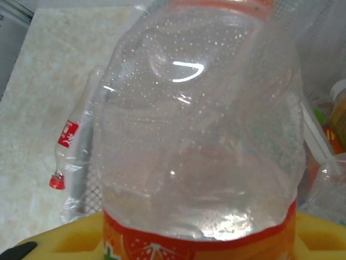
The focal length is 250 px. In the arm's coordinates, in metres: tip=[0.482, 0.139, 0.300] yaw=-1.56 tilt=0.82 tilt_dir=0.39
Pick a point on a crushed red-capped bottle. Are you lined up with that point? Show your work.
Crushed red-capped bottle: at (65, 147)
Where the gripper would land if lowered vertically: (277, 201)
Gap right in the picture ≈ -0.352 m
Gap up in the picture ≈ 0.093 m
Picture right, in the arm's axes = (cos(yaw), sin(yaw)) = (cos(-1.56), sin(-1.56)) = (0.011, -1.000)
Picture up, in the arm's axes = (-sin(yaw), cos(yaw)) = (1.000, 0.011)
Move = gap right * picture right + gap up * picture up = -0.352 * (0.011, -1.000) + 0.093 * (1.000, 0.011) = (0.089, 0.353) m
Goal = tip + move = (0.482, 0.139) + (0.089, 0.353) = (0.571, 0.492) m
Distance to move = sqrt(0.089^2 + 0.353^2) = 0.364 m
Lined up (within 0.02 m)? 0.364 >= 0.02, so no
